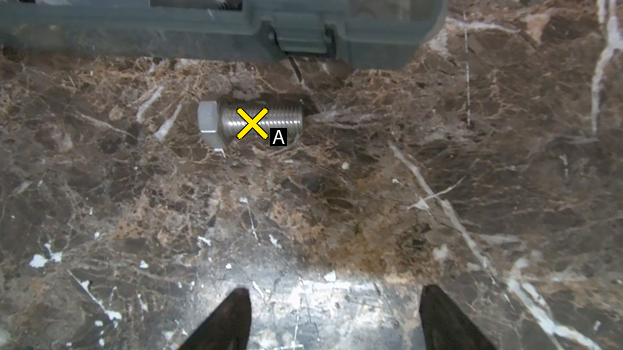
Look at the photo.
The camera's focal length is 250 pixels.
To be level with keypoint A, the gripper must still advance 57 mm.
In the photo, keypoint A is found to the left of the gripper.
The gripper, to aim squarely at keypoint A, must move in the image up.
